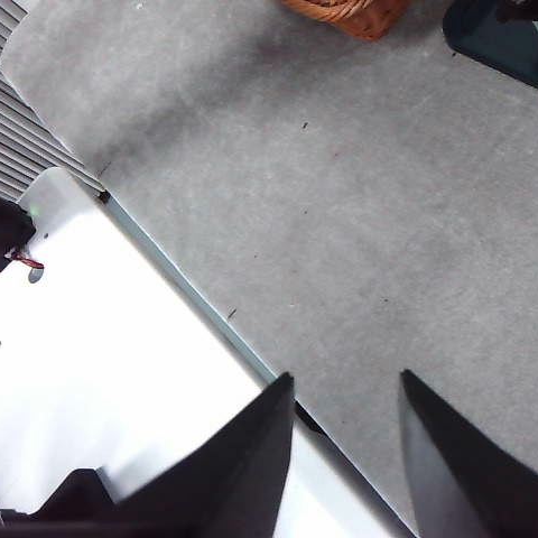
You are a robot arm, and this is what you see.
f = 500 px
how far the wicker basket at 365,19 from gripper fingers
No need to be exact.

Distance is 32 cm.

